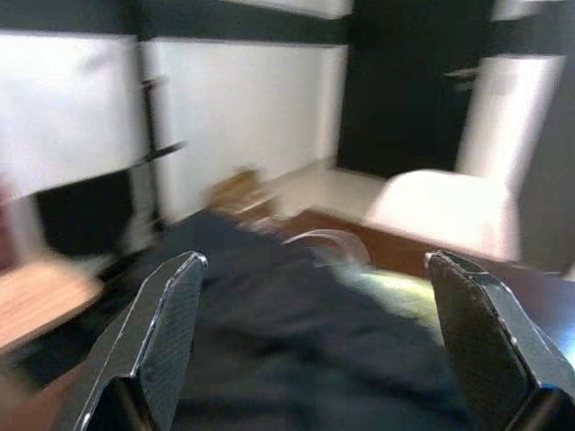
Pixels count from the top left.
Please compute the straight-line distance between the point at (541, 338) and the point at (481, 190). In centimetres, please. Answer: Around 89.1 centimetres
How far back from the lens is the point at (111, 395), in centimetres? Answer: Around 6.6 centimetres
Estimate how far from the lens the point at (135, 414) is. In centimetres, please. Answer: Around 7.0 centimetres
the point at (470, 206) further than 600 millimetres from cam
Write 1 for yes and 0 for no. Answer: 1
